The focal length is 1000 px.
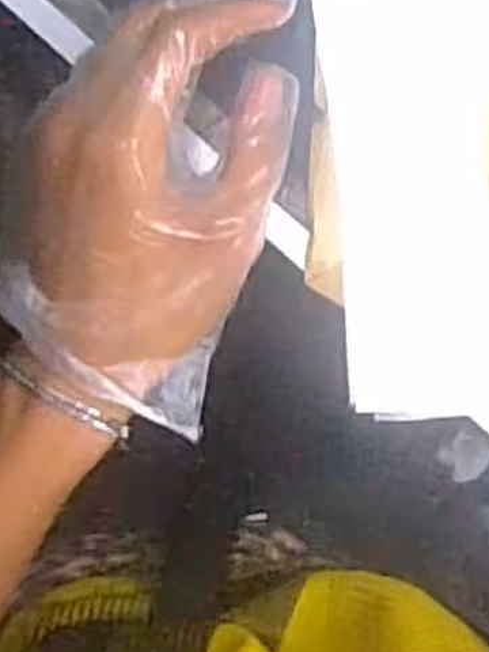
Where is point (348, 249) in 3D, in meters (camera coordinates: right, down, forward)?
(0.047, -0.034, 0.450)

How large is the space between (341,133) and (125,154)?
5.40 inches

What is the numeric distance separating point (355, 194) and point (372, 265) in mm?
33

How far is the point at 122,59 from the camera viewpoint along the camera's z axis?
0.34 m

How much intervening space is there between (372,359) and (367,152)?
0.09 metres

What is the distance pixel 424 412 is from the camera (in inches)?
18.12

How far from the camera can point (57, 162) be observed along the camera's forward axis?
347 mm

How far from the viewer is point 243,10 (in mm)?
352

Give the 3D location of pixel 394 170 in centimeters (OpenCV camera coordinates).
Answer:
(6.8, -7.0, 44.5)

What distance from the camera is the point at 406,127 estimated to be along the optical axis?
442mm

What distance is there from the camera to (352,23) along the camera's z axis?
1.434 feet

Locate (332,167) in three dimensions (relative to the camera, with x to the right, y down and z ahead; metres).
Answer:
(0.039, -0.071, 0.446)

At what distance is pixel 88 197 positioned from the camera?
0.34 m

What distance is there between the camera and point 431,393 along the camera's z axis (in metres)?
0.46

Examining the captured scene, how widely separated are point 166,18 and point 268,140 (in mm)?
60

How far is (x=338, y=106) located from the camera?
441mm
